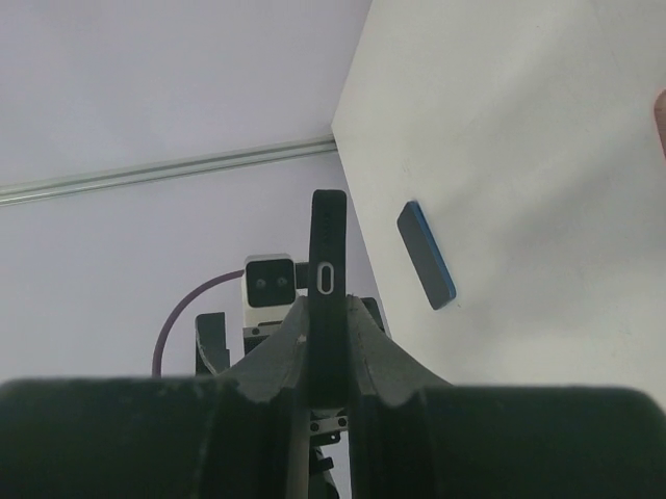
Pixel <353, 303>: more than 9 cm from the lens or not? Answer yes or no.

yes

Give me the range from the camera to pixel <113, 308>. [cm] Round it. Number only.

77

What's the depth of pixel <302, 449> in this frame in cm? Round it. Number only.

9

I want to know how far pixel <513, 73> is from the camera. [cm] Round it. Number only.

34

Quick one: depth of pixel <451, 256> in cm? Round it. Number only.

50

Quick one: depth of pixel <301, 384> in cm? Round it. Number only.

8

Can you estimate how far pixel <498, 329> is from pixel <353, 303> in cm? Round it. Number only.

36

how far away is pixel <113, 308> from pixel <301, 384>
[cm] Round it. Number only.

80

